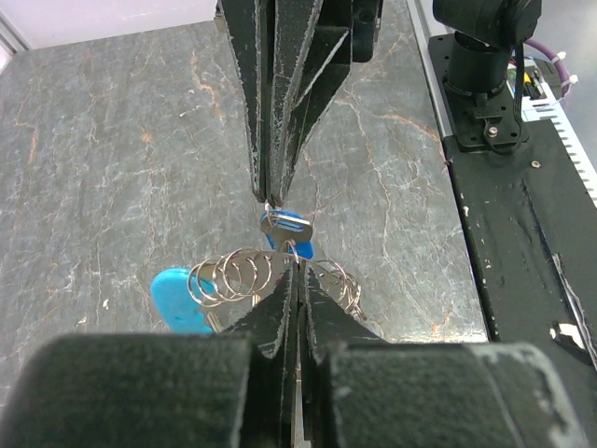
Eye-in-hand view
Prompt: quick q: the point at <102, 64> under 100 cm from the cam? (yes/no)
Response: yes

Prompt: quick q: the point at <495, 290> under 70 cm from the cam? (yes/no)
Response: yes

Prompt: quick q: the cyan clasp at <179, 297> under 30 cm from the cam? (yes/no)
Response: yes

Prompt: quick q: the point at <331, 169> under 28 cm from the cam? (yes/no)
Response: no

Prompt: quick q: the point at <243, 77> under 6.7 cm from the cam? (yes/no)
Response: no

